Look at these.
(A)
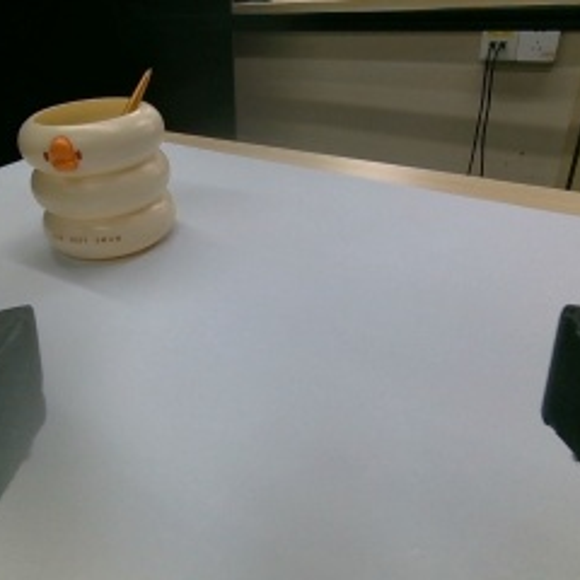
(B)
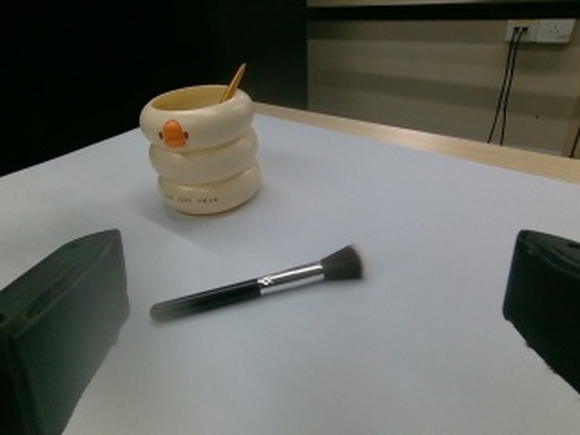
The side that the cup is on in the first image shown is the left.
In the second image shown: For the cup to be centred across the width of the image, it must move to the right.
